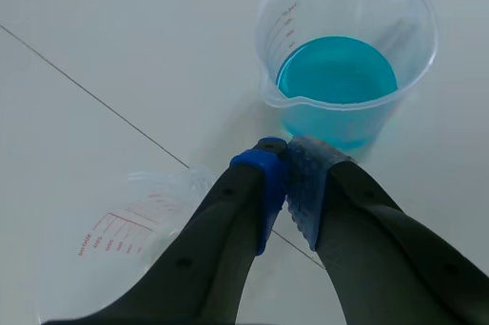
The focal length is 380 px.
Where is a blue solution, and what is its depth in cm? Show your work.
Position in the image: (340, 70)
Edge pixels: (280, 69), (392, 69)
Apparent span = 392 - 280 = 112 px
Actual span: about 7.4 cm
Depth = focal length * actual span / apparent span = 380 * 7.4 / 112 = 25.1 cm
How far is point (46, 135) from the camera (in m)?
0.30
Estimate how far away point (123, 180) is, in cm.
27.2
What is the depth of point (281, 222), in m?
0.24
